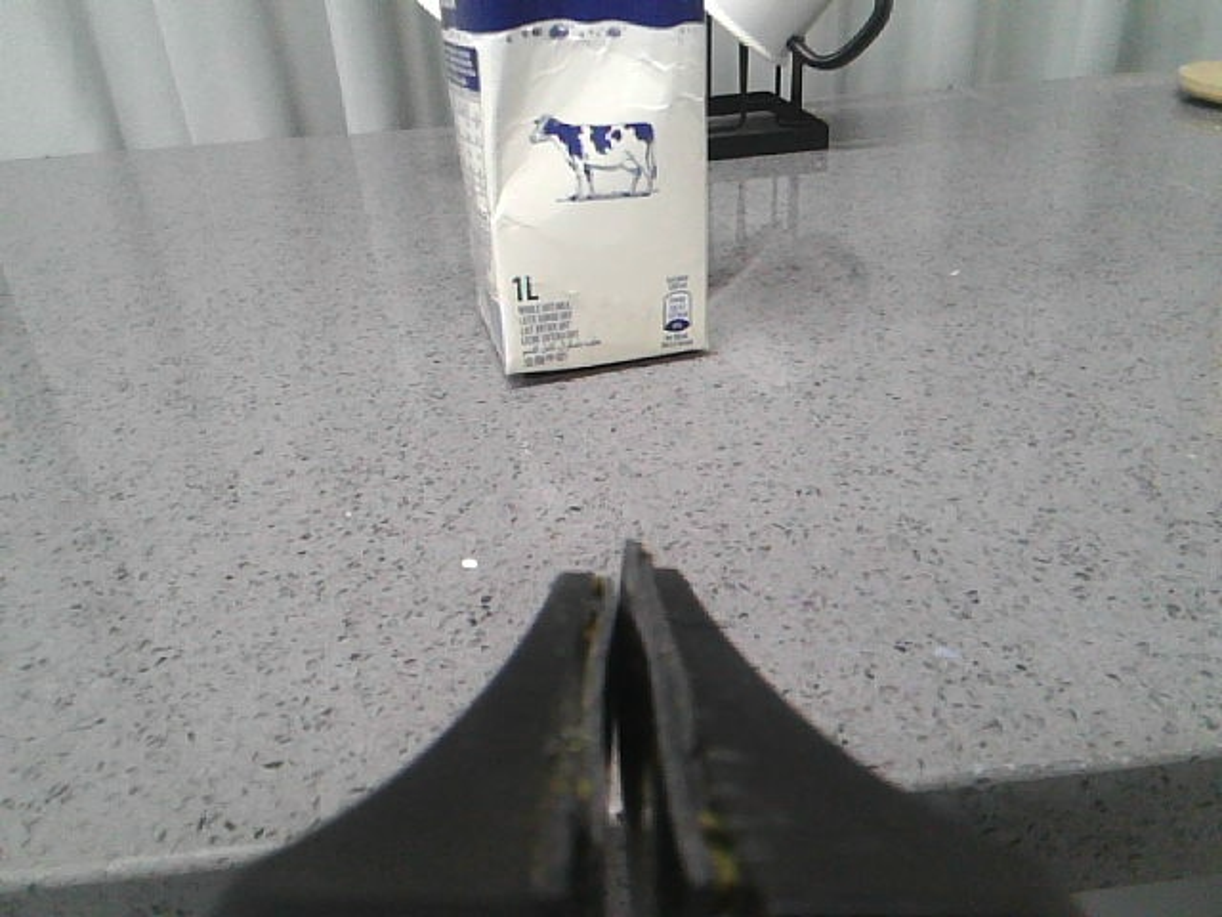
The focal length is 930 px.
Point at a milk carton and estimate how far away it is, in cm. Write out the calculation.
Location: (575, 94)
Endpoints: (466, 186), (705, 186)
Apparent size = 705 - 466 = 239 px
Physical size ≈ 7.9 cm
Distance = focal length · physical size / apparent size = 930 · 7.9 / 239 = 30.7 cm
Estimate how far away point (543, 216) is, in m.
0.296
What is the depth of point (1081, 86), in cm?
70.3
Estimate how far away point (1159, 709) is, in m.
0.182
